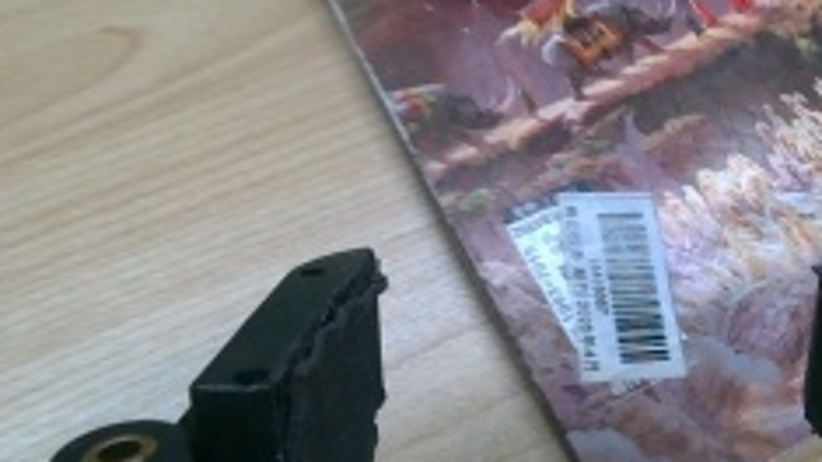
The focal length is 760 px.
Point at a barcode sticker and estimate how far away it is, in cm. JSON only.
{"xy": [627, 330], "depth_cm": 14.1}
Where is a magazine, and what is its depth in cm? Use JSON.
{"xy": [739, 57], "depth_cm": 17.4}
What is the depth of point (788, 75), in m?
0.173
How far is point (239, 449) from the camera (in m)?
0.068
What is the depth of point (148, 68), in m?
0.163
